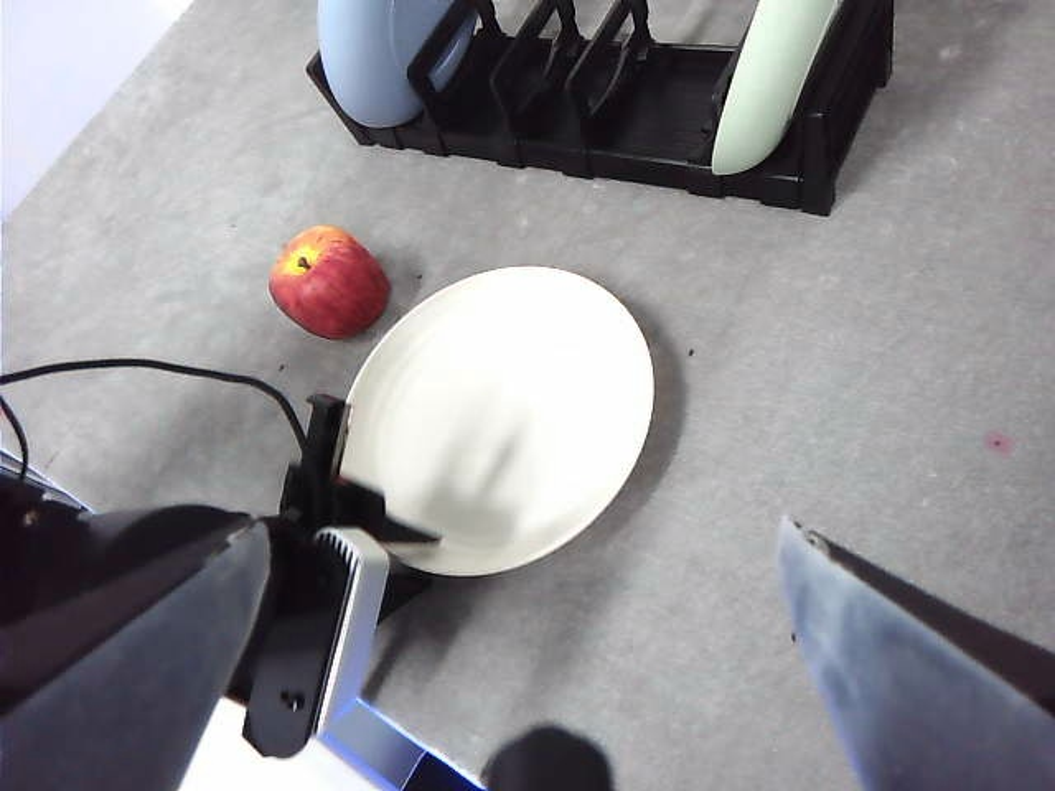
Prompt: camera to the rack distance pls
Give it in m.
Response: 0.508

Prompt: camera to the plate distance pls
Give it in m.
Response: 0.462

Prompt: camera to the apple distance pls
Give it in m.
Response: 0.488

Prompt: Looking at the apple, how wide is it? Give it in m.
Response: 0.077

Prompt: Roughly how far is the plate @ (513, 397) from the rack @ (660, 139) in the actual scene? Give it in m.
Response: 0.207

